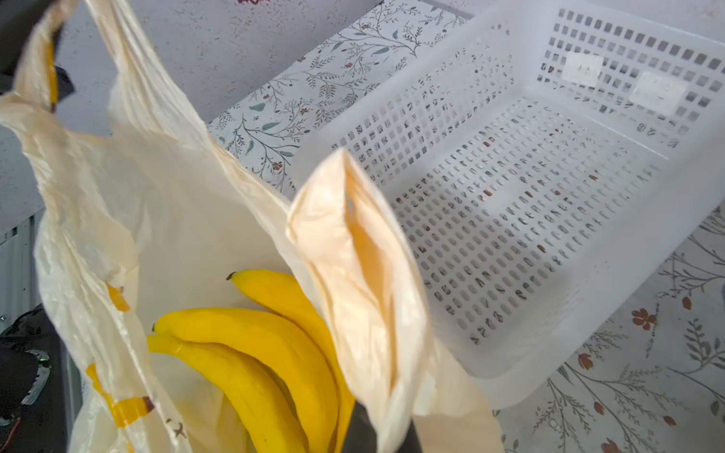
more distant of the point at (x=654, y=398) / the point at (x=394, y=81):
the point at (x=394, y=81)
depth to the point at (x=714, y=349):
23.4 centimetres
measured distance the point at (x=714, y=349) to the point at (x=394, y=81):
34.2 centimetres
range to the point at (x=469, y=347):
28.4 centimetres
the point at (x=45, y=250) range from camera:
15.4 centimetres
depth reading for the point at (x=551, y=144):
36.0 centimetres
